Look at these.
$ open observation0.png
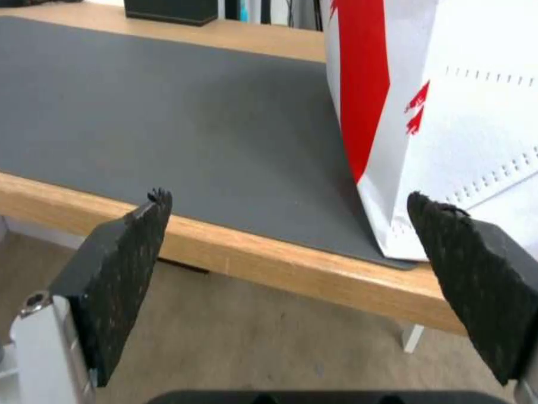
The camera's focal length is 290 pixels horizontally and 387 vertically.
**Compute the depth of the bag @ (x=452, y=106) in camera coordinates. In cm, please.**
roughly 17.9 cm

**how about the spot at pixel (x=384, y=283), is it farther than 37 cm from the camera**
no

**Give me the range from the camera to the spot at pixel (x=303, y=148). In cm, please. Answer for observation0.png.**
roughly 32.8 cm

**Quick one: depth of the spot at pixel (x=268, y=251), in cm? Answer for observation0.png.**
roughly 22.9 cm

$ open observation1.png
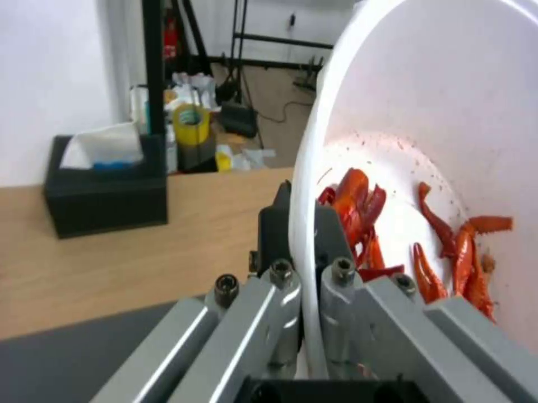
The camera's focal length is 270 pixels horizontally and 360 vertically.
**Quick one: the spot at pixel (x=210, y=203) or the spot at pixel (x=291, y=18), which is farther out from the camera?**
the spot at pixel (x=291, y=18)

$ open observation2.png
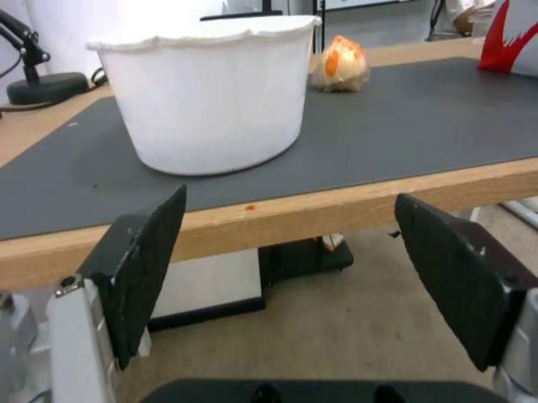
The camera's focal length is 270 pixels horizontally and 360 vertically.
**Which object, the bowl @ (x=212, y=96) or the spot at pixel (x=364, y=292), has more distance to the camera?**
the spot at pixel (x=364, y=292)

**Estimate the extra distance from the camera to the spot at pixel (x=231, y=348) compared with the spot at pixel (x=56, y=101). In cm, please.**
roughly 49.3 cm

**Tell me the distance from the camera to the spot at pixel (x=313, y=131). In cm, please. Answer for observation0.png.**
roughly 35.6 cm

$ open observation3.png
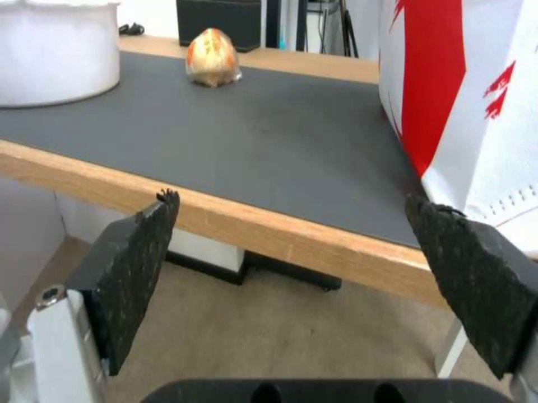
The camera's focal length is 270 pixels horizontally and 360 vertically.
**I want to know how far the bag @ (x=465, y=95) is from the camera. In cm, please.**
roughly 17.3 cm

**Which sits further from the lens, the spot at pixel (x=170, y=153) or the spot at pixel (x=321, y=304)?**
the spot at pixel (x=321, y=304)

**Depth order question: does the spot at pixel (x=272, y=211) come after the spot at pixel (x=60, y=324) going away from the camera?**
yes

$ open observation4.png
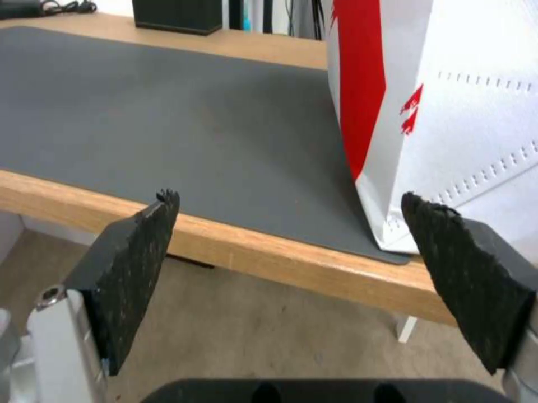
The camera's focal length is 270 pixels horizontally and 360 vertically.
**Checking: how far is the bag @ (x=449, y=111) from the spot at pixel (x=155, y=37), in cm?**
roughly 66.6 cm

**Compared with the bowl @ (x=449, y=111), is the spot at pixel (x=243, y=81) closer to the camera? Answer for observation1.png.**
no

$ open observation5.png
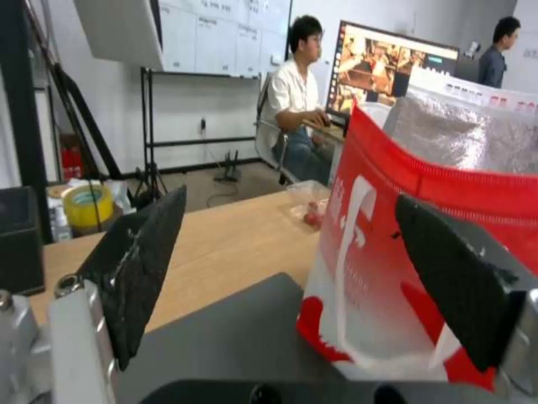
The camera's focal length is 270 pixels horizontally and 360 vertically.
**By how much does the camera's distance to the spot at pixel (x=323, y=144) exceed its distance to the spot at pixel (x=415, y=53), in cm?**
roughly 42.4 cm

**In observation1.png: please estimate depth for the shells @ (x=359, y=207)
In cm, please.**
roughly 20.2 cm

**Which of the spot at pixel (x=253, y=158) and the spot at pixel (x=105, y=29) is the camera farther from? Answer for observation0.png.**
the spot at pixel (x=105, y=29)

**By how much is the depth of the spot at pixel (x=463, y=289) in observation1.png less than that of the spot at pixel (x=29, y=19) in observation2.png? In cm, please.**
45.3 cm

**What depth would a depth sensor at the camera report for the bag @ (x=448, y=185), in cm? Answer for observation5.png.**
roughly 20.2 cm

